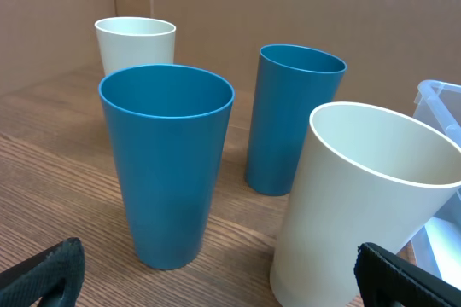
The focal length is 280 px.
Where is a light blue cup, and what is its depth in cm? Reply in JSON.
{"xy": [167, 101], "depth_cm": 23.8}
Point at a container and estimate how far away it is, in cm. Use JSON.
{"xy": [454, 241], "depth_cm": 32.1}
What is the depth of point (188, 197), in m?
0.203
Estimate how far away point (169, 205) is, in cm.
20.2
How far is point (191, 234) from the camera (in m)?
0.238
